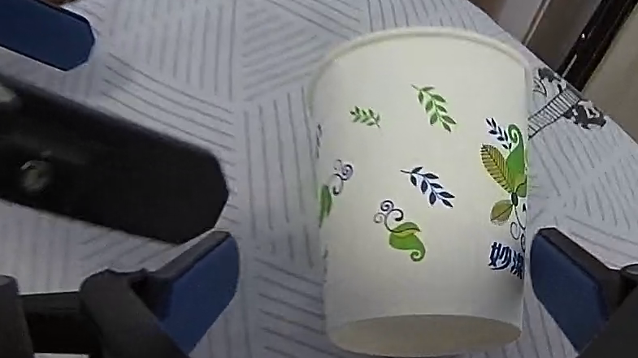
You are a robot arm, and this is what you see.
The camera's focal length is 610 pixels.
> Assess: is the leaf-printed paper cup too wide for a finger spread of 10 centimetres? Answer yes or no.
no
> Does the leaf-printed paper cup need to be pushed right or left to be horizontally centred in the photo?
left
